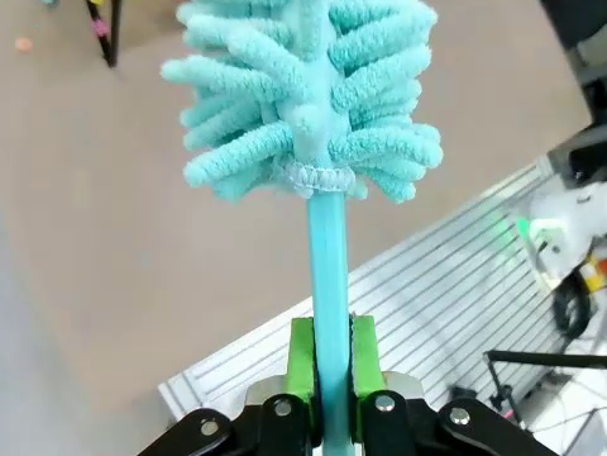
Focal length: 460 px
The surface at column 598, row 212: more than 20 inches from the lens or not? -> yep
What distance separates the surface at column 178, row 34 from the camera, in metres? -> 0.596 metres
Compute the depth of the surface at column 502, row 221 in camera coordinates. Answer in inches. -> 39.0 inches
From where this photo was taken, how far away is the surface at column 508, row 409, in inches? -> 32.9 inches
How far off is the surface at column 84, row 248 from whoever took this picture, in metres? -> 0.521 metres
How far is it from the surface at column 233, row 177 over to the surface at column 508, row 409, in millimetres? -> 936 millimetres
